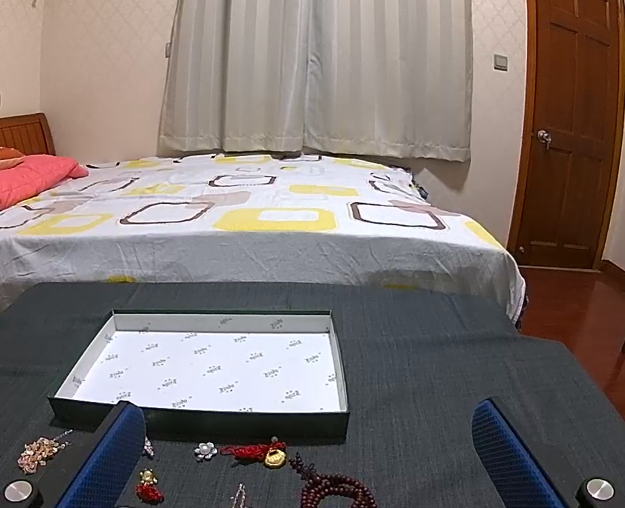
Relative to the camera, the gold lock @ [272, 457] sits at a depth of 34.1 cm.
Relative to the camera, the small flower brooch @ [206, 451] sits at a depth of 34.5 cm.
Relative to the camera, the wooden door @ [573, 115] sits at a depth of 199.9 cm.
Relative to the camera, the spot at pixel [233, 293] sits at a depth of 72.3 cm.
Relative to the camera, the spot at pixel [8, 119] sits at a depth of 169.6 cm.
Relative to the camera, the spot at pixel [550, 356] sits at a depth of 50.4 cm.
